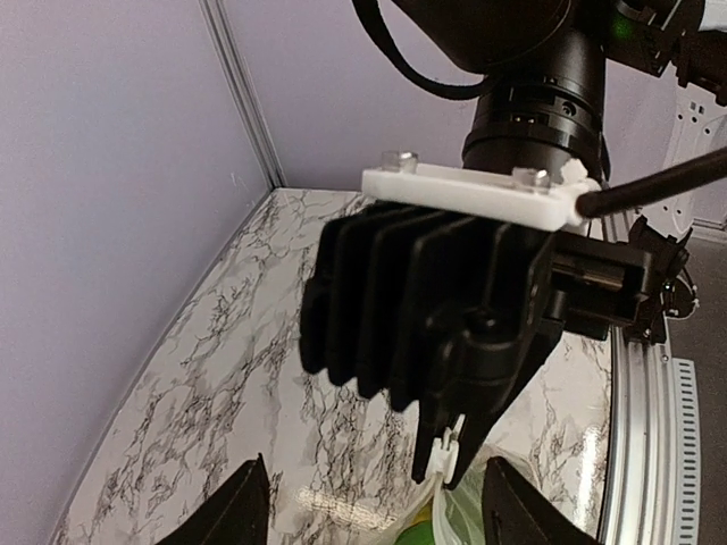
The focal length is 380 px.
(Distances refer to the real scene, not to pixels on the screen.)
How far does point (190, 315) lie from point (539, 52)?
667 millimetres

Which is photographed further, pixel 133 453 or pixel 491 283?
pixel 133 453

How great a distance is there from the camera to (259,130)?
785mm

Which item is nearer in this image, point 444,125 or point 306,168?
point 444,125

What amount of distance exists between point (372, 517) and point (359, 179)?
65.8 centimetres

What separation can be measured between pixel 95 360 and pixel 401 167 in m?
0.635

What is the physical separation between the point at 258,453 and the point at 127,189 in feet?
1.500

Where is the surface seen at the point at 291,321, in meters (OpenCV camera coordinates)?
(-0.124, 0.065, 0.590)

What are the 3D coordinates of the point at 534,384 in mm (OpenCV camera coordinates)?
(209, 133, 448)

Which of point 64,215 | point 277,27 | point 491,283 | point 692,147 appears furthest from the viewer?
point 277,27

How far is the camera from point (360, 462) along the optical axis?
425mm

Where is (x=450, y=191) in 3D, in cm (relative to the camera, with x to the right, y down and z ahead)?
(1.8, -2.0, 8.2)

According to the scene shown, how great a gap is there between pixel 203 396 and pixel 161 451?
108 mm

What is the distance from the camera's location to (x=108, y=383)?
52.8cm

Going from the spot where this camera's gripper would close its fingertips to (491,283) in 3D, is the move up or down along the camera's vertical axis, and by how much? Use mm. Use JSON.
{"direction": "up", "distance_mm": 52}

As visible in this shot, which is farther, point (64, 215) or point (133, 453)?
point (133, 453)

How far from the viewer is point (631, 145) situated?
0.540 m

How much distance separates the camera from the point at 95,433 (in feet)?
1.632

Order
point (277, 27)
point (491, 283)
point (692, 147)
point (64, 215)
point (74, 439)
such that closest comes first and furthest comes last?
point (491, 283) → point (692, 147) → point (64, 215) → point (74, 439) → point (277, 27)

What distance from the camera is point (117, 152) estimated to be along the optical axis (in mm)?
497

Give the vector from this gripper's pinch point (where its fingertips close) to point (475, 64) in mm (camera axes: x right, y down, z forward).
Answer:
(36, -130, 25)

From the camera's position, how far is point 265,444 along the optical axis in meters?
0.457

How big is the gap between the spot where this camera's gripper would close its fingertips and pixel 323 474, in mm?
379

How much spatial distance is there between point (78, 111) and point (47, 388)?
0.415 meters

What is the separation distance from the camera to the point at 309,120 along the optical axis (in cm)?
74.5

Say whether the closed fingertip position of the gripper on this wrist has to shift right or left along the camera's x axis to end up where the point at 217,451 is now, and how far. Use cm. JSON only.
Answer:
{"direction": "left", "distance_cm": 20.9}

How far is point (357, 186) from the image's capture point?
836 mm
